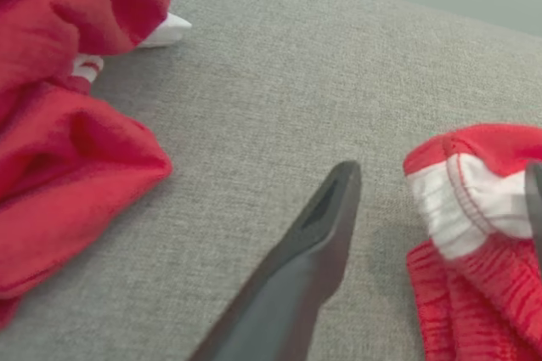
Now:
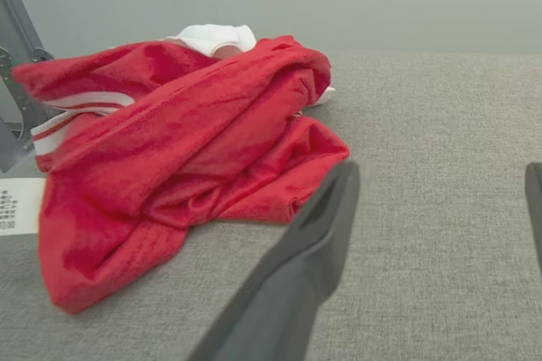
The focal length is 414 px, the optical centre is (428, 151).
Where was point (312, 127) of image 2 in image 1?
[77, 117]
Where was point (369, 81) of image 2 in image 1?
[264, 21]
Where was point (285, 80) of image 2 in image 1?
[11, 3]
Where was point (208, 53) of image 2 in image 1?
out of view
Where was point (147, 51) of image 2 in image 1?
out of view
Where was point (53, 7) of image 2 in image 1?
out of view
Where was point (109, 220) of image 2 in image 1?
out of view
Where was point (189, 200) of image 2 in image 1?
out of view
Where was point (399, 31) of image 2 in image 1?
out of view
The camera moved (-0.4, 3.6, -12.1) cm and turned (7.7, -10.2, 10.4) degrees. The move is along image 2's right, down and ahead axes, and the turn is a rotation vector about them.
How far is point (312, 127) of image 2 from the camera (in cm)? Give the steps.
In image 1: (77, 117)
Lens distortion: too large to triangulate
Depth ≈ 24.5 cm
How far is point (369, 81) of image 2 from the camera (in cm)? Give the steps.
In image 1: (264, 21)
Lens distortion: small
Without the rotation = (264, 21) rotated by (-7.7, 10.2, -10.4) degrees = (333, 108)
Disparity in x = 333 - 369 = -36 px
Pixels from centre = 333 - 428 = -95 px
Depth = (focal length * move right - pixels from centre * move ahead) / disparity = (414 * (-0.4) - (-95) * (-12.1)) / (-36) = (-165.6 - 1149.5) / (-36) = -1315.1 / (-36) = 36.5 cm
